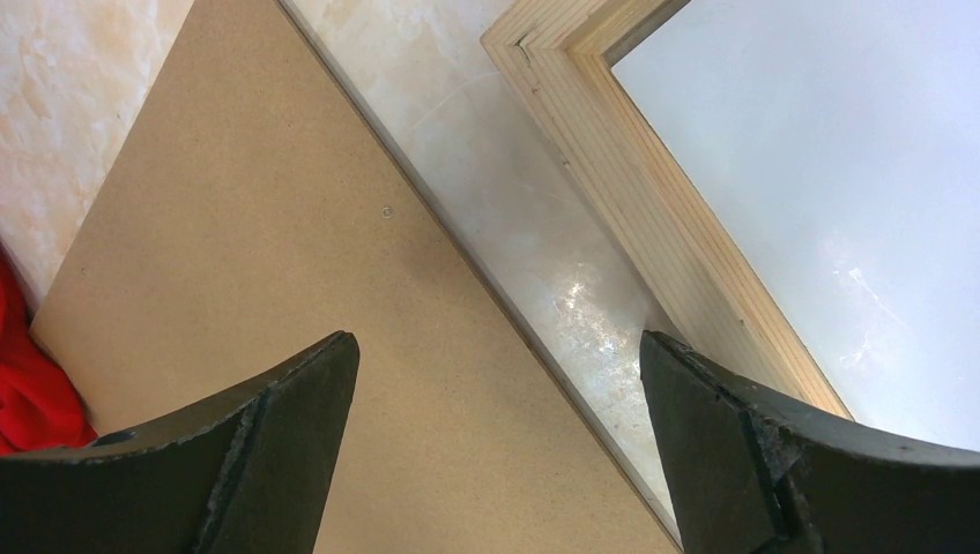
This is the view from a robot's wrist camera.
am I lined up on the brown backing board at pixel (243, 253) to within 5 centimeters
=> No.
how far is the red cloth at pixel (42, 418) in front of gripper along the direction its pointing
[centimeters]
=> 4.0 centimeters.
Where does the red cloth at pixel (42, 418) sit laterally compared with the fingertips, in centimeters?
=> 26.5 centimeters to the left.
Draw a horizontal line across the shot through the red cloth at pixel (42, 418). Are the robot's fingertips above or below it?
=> Above.
